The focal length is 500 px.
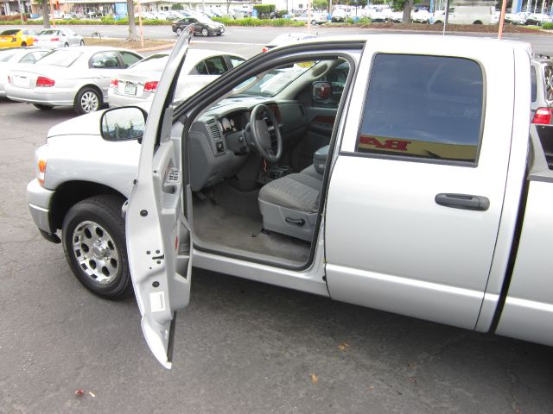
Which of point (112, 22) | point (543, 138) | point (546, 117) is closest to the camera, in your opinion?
point (543, 138)

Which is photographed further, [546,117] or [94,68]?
[94,68]

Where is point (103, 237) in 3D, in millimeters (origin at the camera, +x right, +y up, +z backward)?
(-1217, -215, -3514)

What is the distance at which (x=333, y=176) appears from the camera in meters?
2.72

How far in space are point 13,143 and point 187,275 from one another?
744 centimetres

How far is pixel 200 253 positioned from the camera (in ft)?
11.0

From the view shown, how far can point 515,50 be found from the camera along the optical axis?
100 inches

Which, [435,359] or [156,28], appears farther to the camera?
[156,28]

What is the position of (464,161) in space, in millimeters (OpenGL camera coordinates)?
(946, 228, -2518)

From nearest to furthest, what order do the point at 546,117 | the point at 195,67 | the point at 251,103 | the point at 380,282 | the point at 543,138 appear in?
the point at 380,282, the point at 543,138, the point at 251,103, the point at 546,117, the point at 195,67

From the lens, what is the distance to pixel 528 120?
2443 mm

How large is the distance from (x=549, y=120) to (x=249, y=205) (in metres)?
4.30

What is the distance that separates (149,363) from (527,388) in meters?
2.18

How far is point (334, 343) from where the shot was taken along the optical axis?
3195 millimetres

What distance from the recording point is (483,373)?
293 centimetres

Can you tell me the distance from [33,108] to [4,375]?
1147cm

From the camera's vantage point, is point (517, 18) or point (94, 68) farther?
point (517, 18)

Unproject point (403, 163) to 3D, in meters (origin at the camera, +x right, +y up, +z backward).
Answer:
(0.66, 0.23, -2.62)

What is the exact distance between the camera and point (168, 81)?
8.40 ft

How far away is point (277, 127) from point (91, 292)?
1954 mm

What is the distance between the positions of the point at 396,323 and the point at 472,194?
1.30 m

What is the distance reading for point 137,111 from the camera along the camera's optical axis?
3.55 metres

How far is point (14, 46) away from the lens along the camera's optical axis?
2856cm
